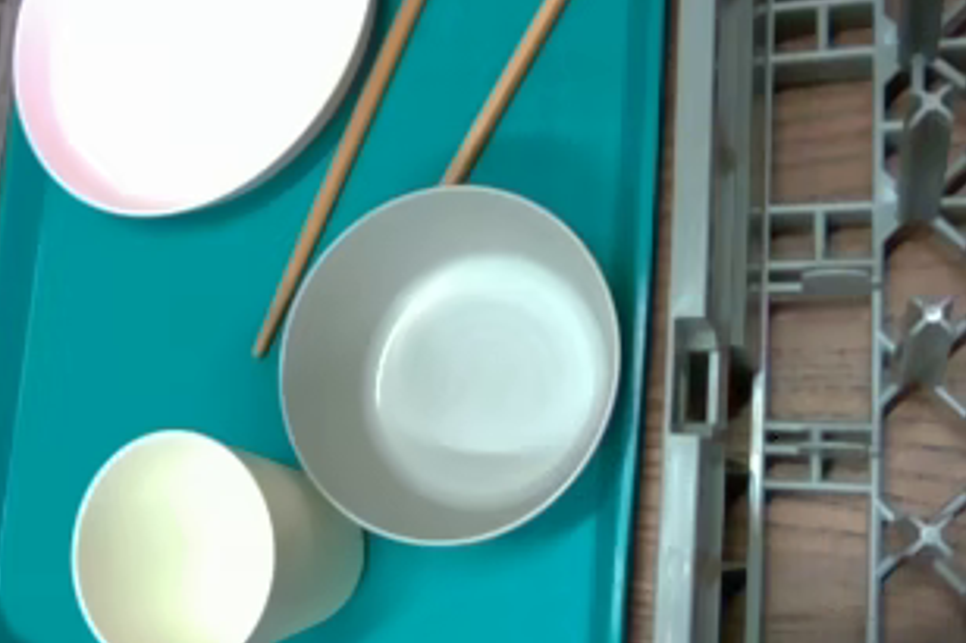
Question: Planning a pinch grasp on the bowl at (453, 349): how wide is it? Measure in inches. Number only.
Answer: 4.6

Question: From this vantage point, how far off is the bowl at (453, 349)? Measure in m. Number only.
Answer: 0.378

